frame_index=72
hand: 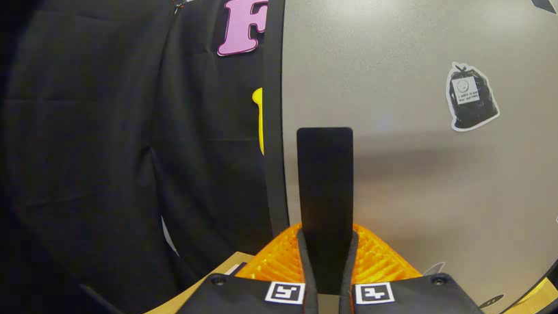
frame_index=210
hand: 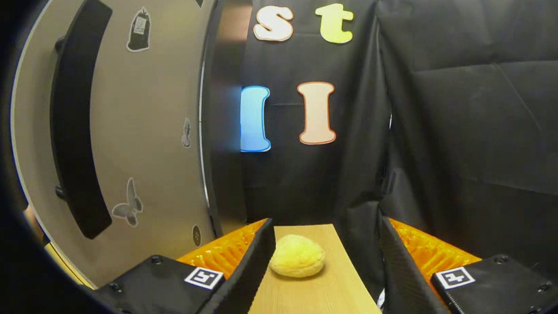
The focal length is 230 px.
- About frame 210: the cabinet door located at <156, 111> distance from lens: 231 mm
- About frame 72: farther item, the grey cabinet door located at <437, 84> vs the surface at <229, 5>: The surface at <229, 5>
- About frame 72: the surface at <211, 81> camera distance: 748 mm
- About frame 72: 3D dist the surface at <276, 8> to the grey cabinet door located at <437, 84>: 146 mm
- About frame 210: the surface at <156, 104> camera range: 229 mm
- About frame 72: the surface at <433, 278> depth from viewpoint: 59 mm
